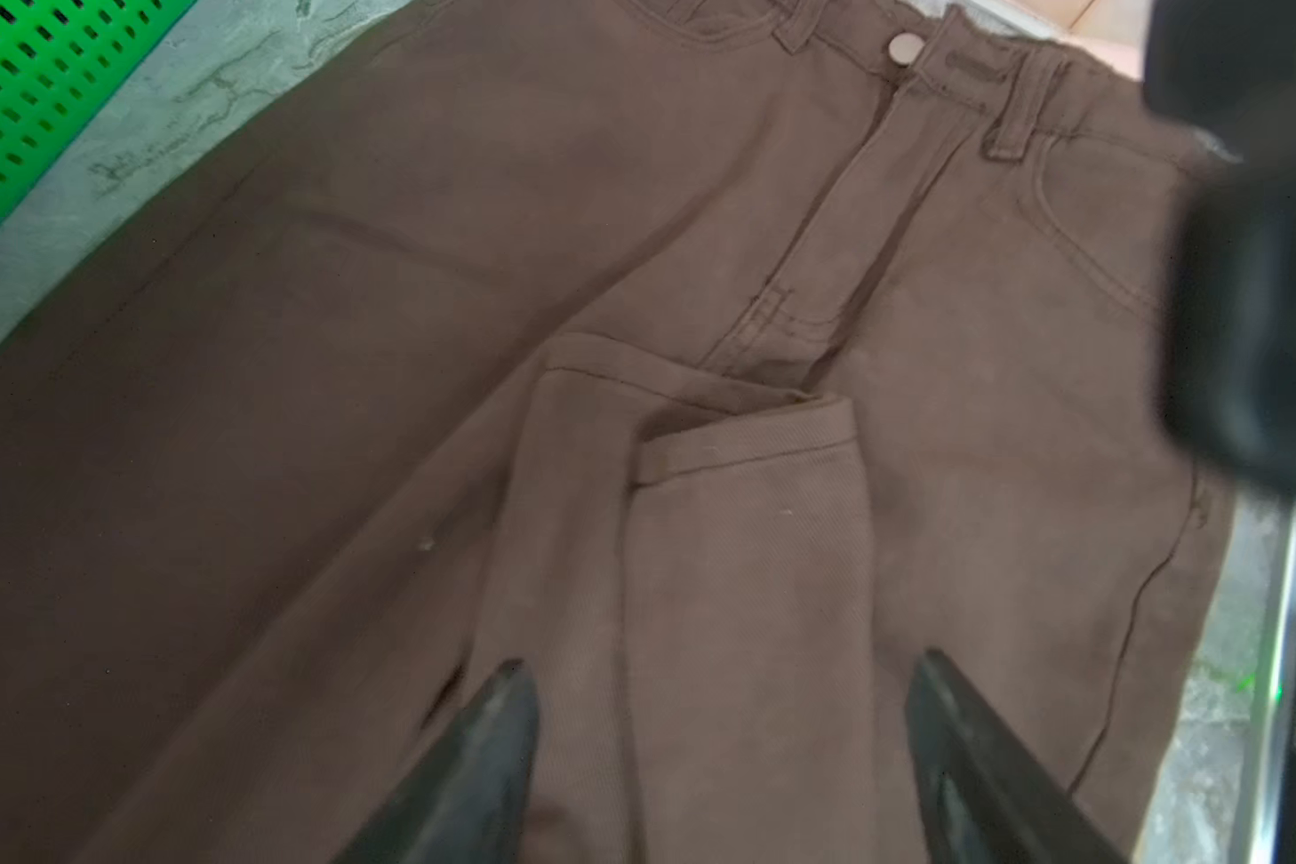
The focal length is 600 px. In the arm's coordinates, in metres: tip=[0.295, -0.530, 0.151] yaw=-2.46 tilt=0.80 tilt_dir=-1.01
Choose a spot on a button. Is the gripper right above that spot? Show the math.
Button: at (903, 47)
Where the gripper would land: (671, 625)
Offset right in the image ~ 0.104 m
Offset up in the image ~ 0.235 m
Image right, in the arm's axes = (cos(yaw), sin(yaw)) = (cos(-2.46), sin(-2.46)) = (-0.777, -0.630)
Image up, in the arm's axes = (-sin(yaw), cos(yaw)) = (0.630, -0.777)
Move = offset right * image right + offset up * image up = 0.104 * (-0.777, -0.630) + 0.235 * (0.630, -0.777) = (0.067, -0.248) m
Target = tip + move = (0.295, -0.530) + (0.067, -0.248) = (0.362, -0.778) m
Distance to move = sqrt(0.067**2 + (-0.248)**2) = 0.257 m
Lined up (within 0.02 m)? 0.257 >= 0.02, so no
